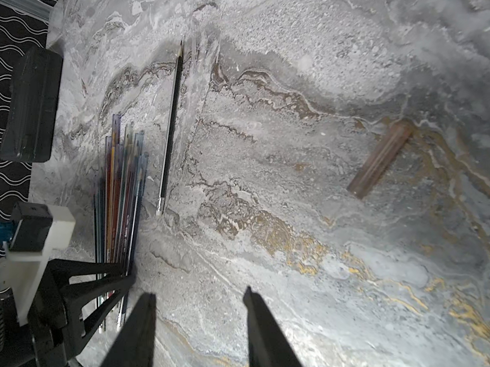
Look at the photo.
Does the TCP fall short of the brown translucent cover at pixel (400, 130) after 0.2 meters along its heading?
Nope.
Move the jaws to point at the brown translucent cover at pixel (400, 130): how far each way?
Correction is 0.114 meters right and 0.026 meters up.
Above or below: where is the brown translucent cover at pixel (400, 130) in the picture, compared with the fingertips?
The brown translucent cover at pixel (400, 130) appears above the fingertips in the picture.
